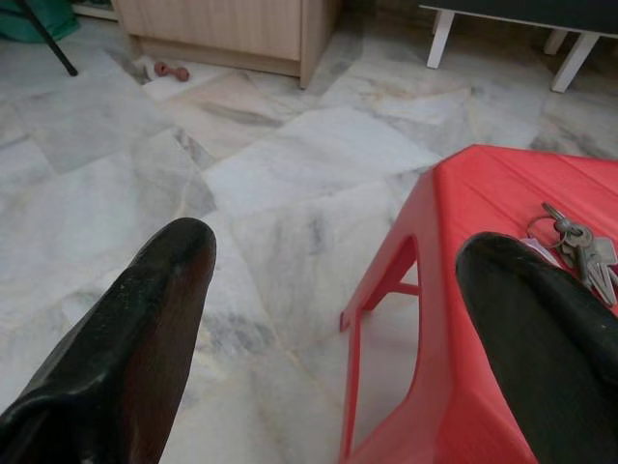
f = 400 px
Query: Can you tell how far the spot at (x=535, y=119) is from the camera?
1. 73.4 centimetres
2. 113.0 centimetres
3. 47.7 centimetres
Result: 2
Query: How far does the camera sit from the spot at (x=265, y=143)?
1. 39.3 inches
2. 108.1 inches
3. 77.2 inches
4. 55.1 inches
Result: 1
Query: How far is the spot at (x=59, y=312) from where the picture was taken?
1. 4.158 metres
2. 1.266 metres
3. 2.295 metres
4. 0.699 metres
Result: 4
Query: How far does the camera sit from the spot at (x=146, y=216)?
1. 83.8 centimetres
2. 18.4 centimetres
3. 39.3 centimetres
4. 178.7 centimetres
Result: 1
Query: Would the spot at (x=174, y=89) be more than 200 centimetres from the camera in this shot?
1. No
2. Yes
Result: 1
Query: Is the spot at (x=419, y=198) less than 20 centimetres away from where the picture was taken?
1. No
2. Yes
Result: 1
